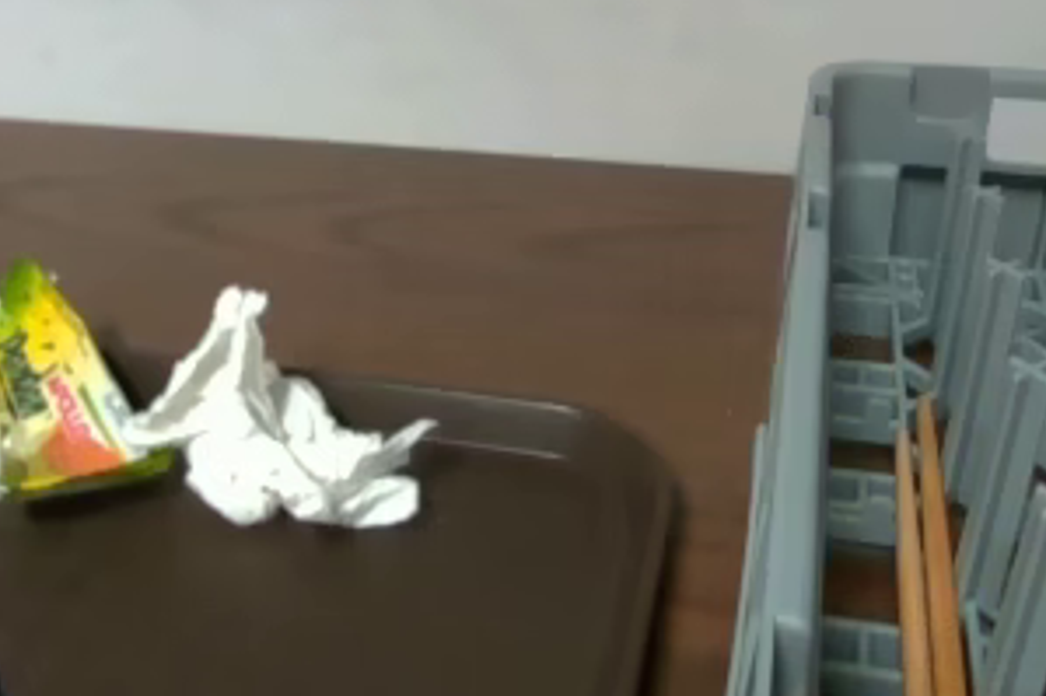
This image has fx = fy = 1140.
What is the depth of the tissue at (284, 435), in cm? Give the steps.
Actual span ~ 8.8 cm
Edges: (182, 358), (397, 521)
Apparent span = sqrt((397 - 182)**2 + (521 - 358)**2) = 270 px
Distance from the camera = focal length * actual span / apparent span = 1140 * 8.8 / 270 = 37.2 cm
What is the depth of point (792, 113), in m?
0.59
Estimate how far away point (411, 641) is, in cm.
32.2
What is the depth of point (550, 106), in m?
0.61
